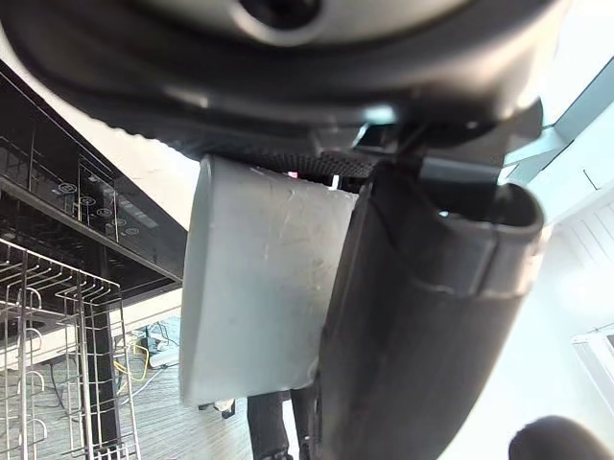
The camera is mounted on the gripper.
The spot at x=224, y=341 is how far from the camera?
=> Approximately 8.7cm
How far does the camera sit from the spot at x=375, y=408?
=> Approximately 7.1cm
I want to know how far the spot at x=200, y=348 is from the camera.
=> Approximately 8.4cm
